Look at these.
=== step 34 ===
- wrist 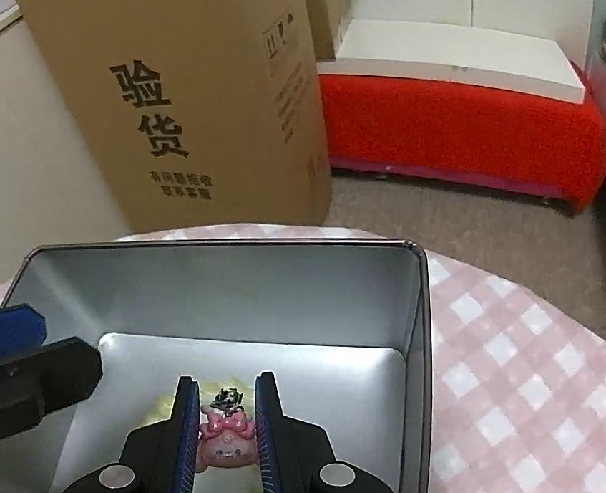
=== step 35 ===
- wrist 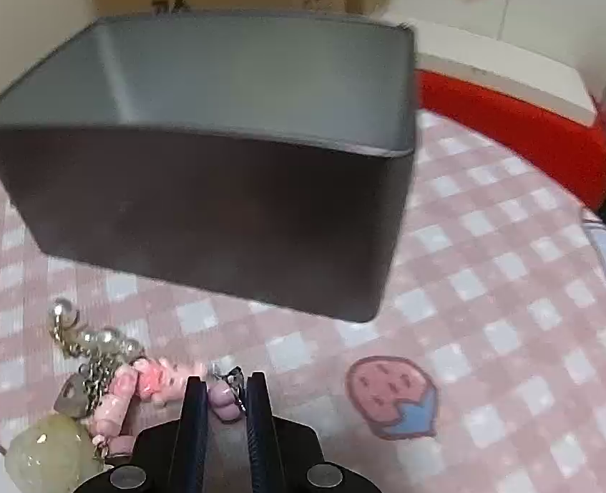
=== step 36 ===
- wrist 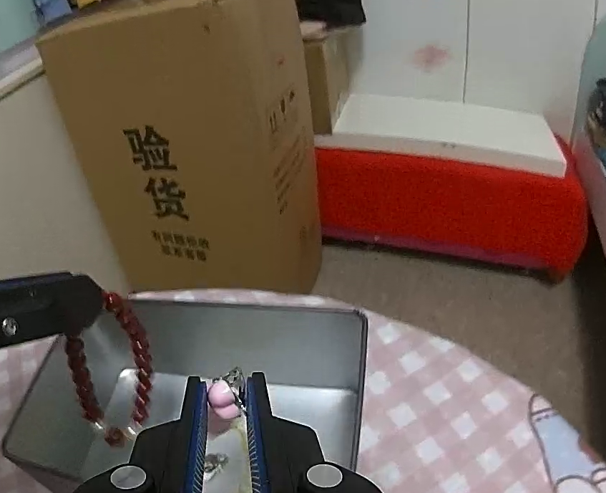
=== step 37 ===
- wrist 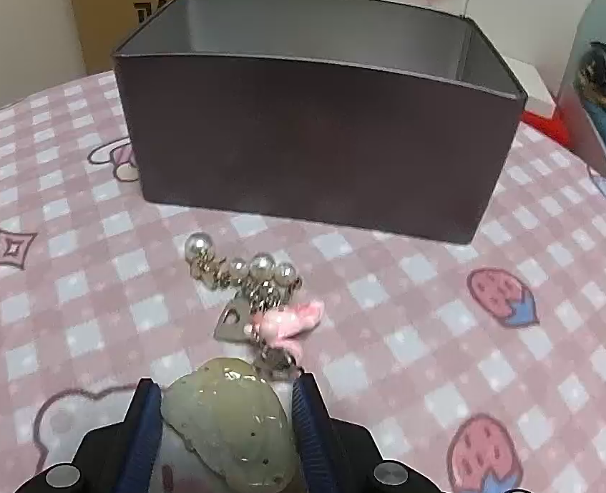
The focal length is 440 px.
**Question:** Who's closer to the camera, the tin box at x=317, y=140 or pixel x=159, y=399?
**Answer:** pixel x=159, y=399

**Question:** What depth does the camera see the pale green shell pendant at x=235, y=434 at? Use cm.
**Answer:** around 10.8 centimetres

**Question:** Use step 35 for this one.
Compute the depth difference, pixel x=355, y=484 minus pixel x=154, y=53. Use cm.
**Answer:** around -11.3 centimetres

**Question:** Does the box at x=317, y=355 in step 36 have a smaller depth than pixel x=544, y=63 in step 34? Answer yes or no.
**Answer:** yes

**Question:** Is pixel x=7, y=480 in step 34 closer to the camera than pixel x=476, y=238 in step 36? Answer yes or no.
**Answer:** yes

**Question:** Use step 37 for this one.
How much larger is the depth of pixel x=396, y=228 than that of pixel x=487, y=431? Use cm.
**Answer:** around 5.2 centimetres

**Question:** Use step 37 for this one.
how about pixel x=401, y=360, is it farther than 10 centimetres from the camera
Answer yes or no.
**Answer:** yes

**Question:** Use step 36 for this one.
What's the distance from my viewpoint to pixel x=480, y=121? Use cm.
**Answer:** around 118.5 centimetres

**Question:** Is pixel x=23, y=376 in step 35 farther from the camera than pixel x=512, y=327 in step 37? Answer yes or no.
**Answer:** no

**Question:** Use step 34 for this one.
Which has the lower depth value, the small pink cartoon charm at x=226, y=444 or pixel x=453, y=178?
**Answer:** the small pink cartoon charm at x=226, y=444

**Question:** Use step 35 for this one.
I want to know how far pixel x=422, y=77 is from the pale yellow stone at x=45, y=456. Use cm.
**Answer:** around 112.5 centimetres

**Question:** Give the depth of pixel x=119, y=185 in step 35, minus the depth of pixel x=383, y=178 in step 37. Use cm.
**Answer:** -3.6 centimetres

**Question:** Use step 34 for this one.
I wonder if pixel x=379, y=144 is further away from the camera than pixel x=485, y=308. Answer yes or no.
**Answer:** yes

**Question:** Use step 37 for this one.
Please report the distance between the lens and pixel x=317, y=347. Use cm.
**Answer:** around 13.9 centimetres

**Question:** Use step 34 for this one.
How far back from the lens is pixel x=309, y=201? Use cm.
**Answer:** around 104.7 centimetres

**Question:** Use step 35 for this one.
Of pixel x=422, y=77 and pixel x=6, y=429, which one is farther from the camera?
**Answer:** pixel x=422, y=77

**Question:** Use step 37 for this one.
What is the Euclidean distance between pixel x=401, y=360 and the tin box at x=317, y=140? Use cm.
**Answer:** around 7.8 centimetres

